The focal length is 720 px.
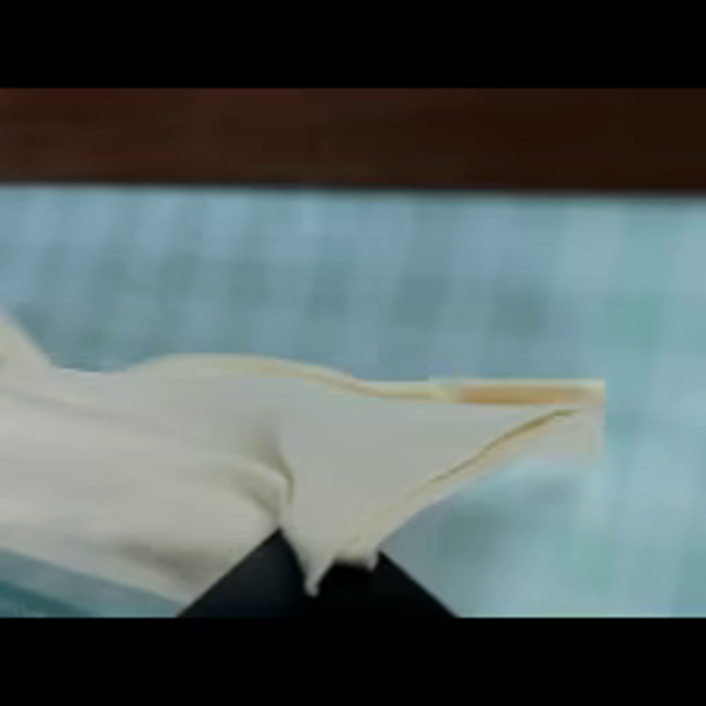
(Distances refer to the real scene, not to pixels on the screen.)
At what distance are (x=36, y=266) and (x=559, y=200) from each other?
48.3 centimetres

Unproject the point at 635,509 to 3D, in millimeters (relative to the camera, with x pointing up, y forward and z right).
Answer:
(-78, 482, 219)

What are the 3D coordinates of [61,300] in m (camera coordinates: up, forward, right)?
(0.087, 0.688, -0.233)

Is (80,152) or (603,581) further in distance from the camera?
(80,152)

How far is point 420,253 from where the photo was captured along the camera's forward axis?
0.563 metres

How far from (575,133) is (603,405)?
0.665ft

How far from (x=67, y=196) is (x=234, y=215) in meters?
0.191

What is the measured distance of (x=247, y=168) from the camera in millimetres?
636

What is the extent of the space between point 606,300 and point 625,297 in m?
0.012

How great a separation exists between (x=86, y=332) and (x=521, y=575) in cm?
43.2

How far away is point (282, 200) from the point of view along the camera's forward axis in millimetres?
621

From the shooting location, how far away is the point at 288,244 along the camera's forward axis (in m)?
0.611

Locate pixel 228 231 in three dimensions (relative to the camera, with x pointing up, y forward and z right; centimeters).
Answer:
(14.2, 63.6, -6.9)

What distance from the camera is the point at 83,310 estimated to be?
0.677 meters

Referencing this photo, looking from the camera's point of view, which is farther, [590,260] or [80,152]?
[80,152]

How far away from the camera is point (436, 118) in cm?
57.0

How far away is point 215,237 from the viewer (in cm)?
64.0

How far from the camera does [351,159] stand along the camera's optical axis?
0.598 m

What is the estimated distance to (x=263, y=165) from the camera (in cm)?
63.0

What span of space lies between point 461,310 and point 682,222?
156 mm
